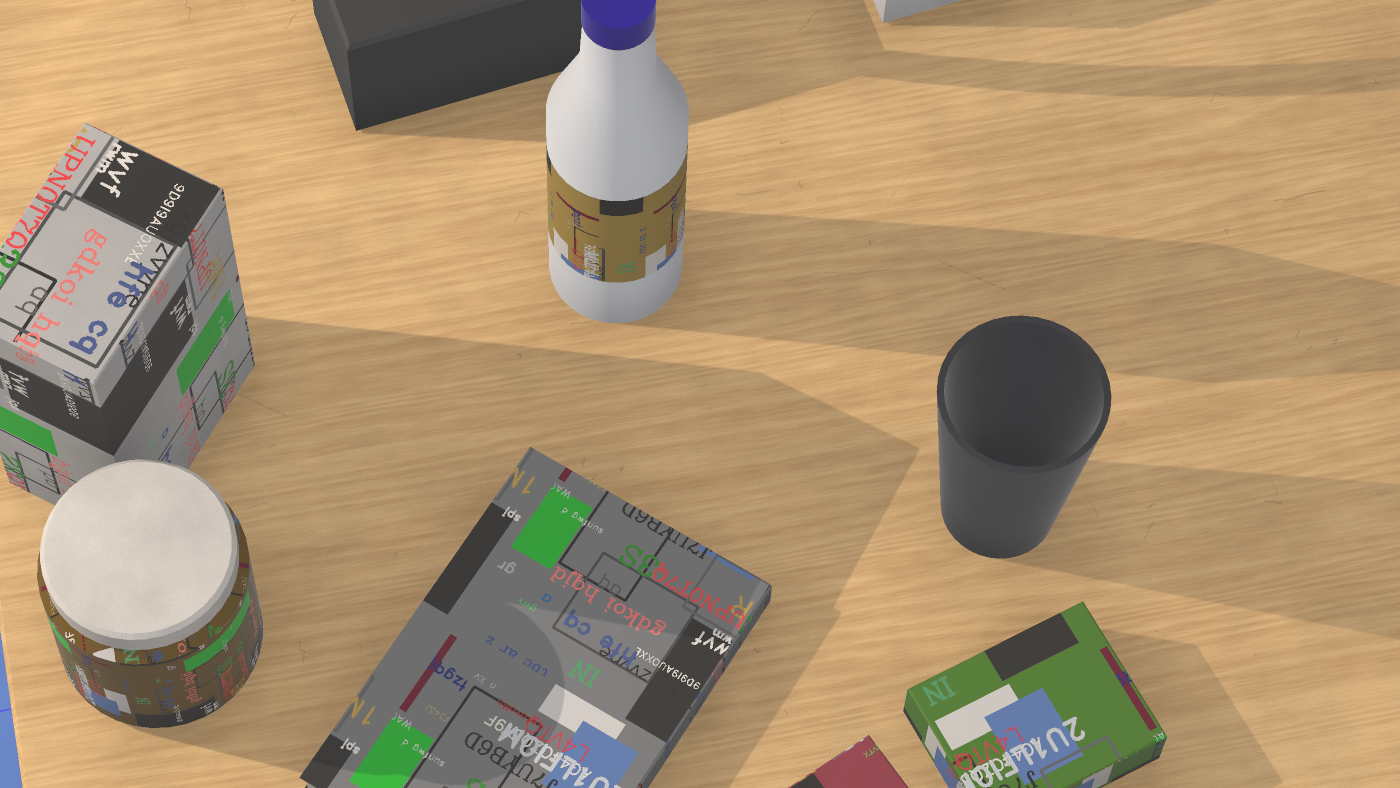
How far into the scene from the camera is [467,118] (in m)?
1.777

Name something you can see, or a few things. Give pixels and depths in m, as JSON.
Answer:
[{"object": "box", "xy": [1037, 712], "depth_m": 1.630}]

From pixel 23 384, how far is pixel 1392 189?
630 millimetres

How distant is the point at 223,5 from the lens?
1799mm

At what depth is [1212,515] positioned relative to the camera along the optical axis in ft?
5.580

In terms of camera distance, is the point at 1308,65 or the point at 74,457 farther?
the point at 1308,65

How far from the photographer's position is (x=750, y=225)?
175.7 centimetres

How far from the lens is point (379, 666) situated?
64.62 inches

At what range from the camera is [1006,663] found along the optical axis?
5.377 ft

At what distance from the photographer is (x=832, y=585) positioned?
1682 millimetres

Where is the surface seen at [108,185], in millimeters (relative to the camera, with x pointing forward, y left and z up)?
(1571, 239, 84)

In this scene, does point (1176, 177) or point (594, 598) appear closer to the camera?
point (594, 598)

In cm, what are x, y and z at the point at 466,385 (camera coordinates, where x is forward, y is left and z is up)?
(171.9, 10.3, 0.4)

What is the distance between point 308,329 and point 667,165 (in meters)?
0.205

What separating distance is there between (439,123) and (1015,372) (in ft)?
1.006

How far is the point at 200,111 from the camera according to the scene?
1.775 meters

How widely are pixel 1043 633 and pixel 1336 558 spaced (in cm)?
14.4

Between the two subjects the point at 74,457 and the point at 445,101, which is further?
the point at 445,101
